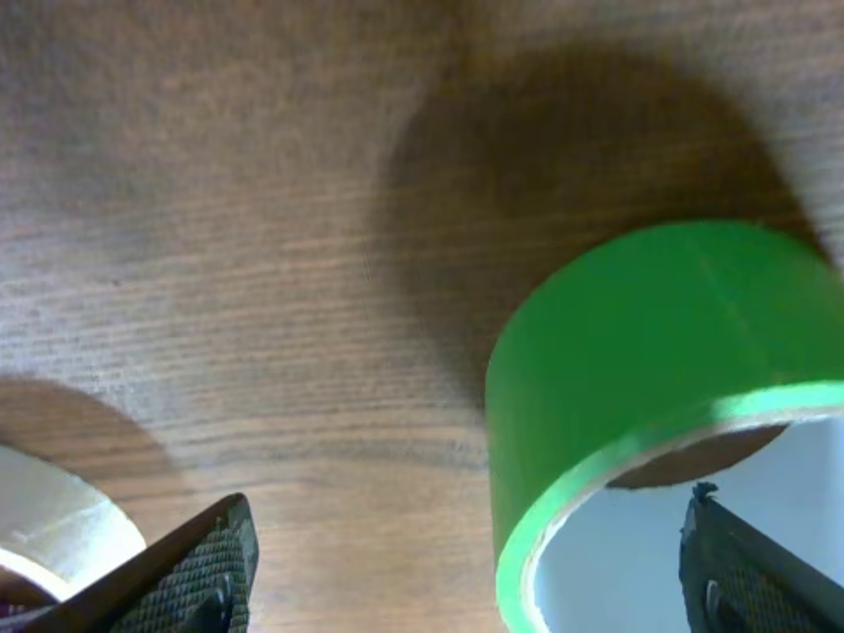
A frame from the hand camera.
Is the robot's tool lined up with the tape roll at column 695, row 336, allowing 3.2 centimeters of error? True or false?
False.

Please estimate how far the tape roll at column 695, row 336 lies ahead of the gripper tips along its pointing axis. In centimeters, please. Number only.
0.6

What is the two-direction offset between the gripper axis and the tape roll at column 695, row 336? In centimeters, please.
3.4 to the right; 3.2 up

